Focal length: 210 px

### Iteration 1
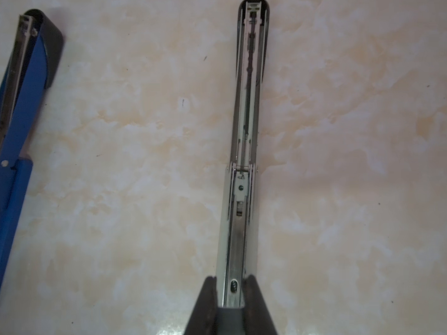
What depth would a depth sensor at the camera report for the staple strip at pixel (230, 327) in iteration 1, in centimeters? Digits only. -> 8

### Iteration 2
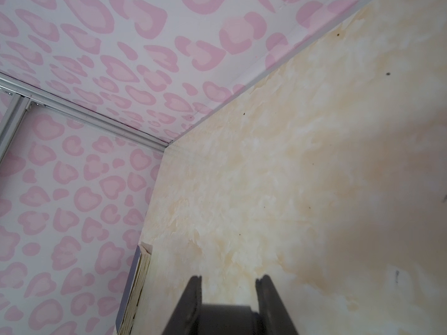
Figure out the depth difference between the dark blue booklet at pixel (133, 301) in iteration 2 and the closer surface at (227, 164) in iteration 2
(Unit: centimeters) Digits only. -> 15
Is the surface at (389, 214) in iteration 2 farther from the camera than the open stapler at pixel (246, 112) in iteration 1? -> no
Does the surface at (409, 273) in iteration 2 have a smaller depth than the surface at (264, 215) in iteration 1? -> yes
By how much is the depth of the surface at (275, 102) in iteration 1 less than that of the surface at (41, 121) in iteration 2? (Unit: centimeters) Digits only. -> 41
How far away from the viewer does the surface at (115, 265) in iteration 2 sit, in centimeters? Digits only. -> 67
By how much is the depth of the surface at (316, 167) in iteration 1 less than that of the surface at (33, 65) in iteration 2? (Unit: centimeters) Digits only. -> 31
